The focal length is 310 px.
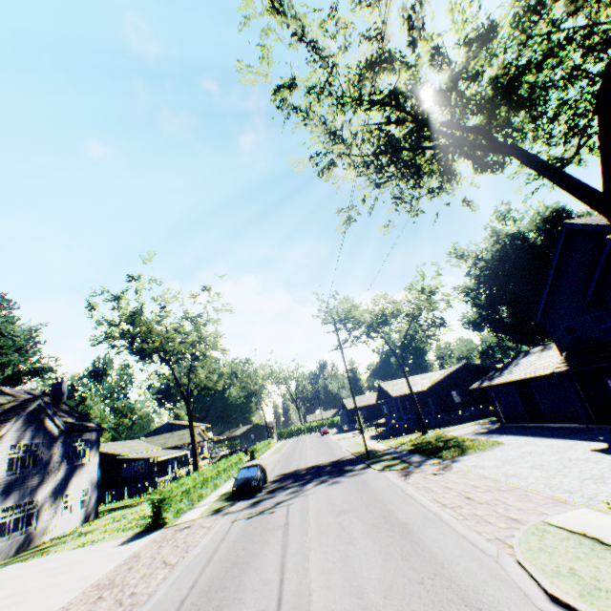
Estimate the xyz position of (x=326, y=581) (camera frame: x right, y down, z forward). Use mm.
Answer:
(536, 6902, 7629)

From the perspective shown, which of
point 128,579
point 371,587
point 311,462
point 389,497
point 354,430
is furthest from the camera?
point 354,430

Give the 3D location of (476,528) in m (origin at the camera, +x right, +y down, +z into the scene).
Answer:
(4.84, 6.30, 8.63)

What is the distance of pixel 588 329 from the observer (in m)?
17.9

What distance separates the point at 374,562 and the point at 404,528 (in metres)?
2.18

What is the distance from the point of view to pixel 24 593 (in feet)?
37.8

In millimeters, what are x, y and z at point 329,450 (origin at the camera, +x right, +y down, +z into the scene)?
(2936, 17443, 36844)

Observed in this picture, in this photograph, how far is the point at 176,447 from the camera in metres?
54.3

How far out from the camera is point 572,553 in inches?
254

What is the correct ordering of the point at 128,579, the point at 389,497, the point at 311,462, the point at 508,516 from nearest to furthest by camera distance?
the point at 508,516
the point at 128,579
the point at 389,497
the point at 311,462

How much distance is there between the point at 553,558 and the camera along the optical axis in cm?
639

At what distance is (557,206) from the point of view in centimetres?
4366

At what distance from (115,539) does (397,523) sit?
15.6 metres

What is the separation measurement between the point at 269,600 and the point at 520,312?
52.6 m

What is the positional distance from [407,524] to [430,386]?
32.9 metres

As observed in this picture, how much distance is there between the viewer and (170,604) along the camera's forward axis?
8.20 m

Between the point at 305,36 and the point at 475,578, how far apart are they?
14618 mm

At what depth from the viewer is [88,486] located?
987 inches

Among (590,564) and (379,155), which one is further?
(379,155)

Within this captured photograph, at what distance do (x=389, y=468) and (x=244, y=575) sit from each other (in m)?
12.2

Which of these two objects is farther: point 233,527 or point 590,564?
point 233,527

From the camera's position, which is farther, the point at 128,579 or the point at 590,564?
the point at 128,579

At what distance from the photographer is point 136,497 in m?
31.6
